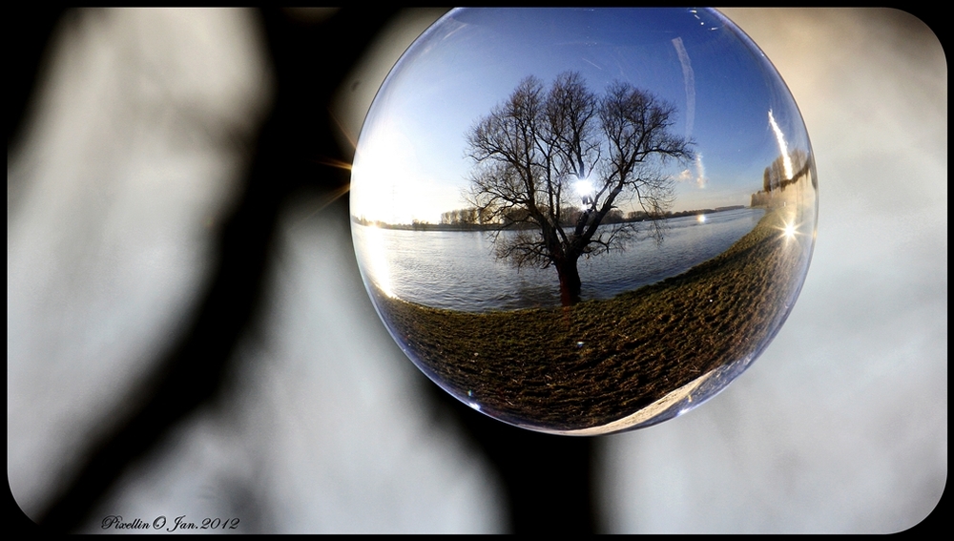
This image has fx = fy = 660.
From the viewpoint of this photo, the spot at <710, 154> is 0.108m away.
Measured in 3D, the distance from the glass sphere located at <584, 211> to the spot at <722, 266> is 0.029m.
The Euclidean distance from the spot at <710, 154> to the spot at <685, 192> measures 0.008m.
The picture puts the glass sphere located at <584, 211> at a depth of 0.105m.
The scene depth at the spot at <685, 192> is 0.106m.
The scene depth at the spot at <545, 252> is 0.108m.
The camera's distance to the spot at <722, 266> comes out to 0.115m.
